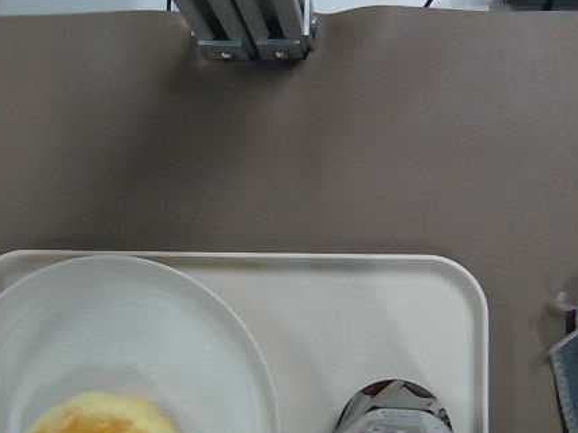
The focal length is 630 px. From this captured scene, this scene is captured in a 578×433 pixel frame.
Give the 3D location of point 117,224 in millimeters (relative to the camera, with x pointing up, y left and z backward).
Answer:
(-5, 105, -393)

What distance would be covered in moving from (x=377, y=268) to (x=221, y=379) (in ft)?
0.364

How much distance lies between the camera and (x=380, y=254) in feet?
1.202

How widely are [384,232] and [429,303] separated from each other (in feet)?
0.160

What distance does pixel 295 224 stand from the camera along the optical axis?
0.376m

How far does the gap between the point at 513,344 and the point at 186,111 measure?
0.789 feet

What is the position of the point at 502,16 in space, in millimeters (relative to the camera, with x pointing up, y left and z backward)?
(120, -129, -377)

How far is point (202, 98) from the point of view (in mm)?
397

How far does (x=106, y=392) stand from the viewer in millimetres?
353

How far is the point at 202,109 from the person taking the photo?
396 mm

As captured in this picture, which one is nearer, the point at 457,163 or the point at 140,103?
the point at 457,163

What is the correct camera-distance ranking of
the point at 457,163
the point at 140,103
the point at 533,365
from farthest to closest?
the point at 140,103, the point at 457,163, the point at 533,365

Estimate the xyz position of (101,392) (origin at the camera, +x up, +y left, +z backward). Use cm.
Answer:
(-9.8, 10.4, -35.2)

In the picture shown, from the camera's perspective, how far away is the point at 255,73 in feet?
1.295

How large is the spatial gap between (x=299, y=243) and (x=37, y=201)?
0.167 m

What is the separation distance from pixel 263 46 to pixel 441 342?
20.0 cm

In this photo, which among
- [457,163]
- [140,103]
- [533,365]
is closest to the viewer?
[533,365]

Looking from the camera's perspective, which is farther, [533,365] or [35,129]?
[35,129]

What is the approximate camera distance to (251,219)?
380 mm

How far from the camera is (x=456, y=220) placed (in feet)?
1.191

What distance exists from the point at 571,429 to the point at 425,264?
0.121 metres

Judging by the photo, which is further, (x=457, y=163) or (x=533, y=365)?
(x=457, y=163)

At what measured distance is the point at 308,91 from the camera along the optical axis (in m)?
0.388
